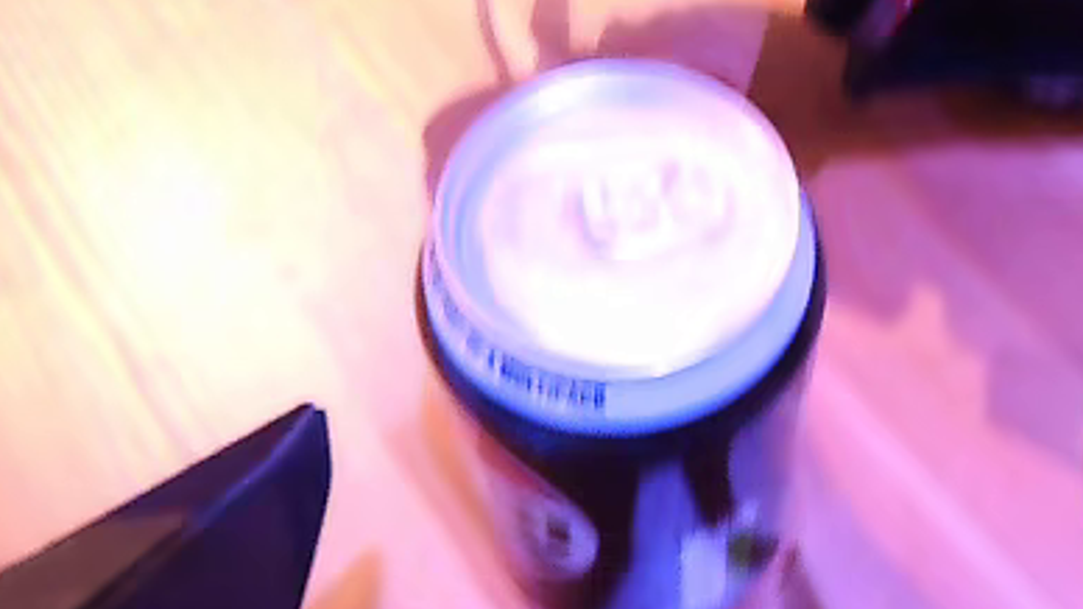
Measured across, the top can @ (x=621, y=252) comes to 5.7 cm.
